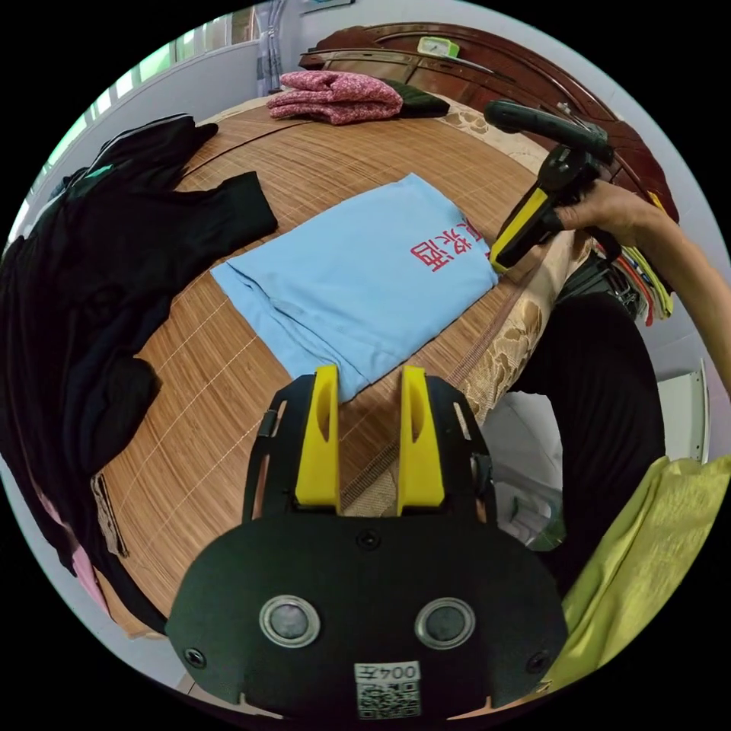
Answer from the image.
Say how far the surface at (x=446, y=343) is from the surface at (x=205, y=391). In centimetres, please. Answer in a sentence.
Measured in 3D, the distance from the surface at (x=446, y=343) to the surface at (x=205, y=391) is 30.5 cm.

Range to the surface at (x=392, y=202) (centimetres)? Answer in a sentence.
The camera is separated from the surface at (x=392, y=202) by 28.3 cm.

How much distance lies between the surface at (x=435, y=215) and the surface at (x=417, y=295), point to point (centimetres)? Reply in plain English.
Straight-line distance, the surface at (x=435, y=215) to the surface at (x=417, y=295): 17.2 cm.

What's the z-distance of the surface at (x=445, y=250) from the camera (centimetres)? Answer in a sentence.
Looking through the camera, the surface at (x=445, y=250) is about 27.1 cm away.

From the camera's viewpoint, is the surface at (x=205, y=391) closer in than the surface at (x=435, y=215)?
Yes.

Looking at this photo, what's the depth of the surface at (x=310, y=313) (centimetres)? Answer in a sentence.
The camera sees the surface at (x=310, y=313) at a depth of 23.1 cm.

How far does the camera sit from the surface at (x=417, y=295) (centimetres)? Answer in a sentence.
The estimated depth of the surface at (x=417, y=295) from the camera is 24.8 cm.

